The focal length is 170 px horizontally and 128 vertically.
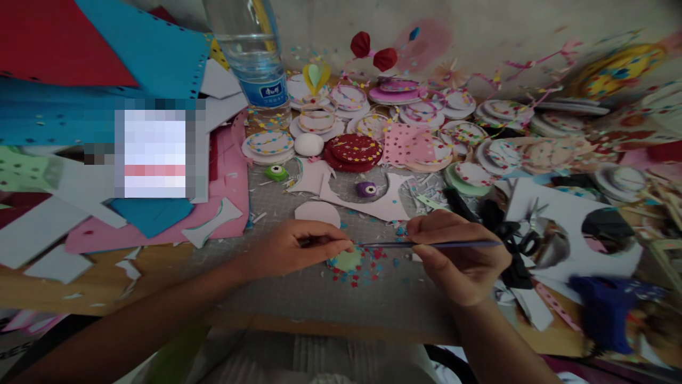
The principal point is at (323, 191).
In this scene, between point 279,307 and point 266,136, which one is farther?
point 266,136

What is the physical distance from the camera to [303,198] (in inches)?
10.41

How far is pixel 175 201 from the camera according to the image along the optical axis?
9.24 inches

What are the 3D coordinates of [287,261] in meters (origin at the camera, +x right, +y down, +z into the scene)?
(-0.034, 0.089, 0.161)

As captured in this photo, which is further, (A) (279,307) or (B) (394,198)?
(B) (394,198)

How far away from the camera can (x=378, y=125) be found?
0.971 ft

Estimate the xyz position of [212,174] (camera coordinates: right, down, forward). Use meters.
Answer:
(-0.173, -0.035, 0.264)

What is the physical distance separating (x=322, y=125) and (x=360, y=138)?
0.229 ft

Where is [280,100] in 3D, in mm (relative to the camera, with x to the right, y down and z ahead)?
(-60, -169, 236)

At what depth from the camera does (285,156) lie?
0.276 metres

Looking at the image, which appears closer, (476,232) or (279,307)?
(476,232)

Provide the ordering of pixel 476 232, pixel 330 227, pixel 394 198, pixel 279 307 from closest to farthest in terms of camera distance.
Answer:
pixel 476 232 < pixel 330 227 < pixel 279 307 < pixel 394 198

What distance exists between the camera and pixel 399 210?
0.871 ft

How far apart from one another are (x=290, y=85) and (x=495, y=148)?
379 mm

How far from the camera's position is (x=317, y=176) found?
0.890 ft

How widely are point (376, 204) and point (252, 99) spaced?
0.888 feet

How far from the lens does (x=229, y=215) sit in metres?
0.241

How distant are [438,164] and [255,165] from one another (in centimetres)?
30.5

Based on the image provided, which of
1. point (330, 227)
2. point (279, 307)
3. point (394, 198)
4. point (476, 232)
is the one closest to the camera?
point (476, 232)

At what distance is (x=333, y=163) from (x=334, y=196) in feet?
0.231

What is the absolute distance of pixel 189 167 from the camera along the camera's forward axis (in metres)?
0.233

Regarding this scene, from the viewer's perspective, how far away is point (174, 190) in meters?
0.229

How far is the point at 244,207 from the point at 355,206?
16.6cm
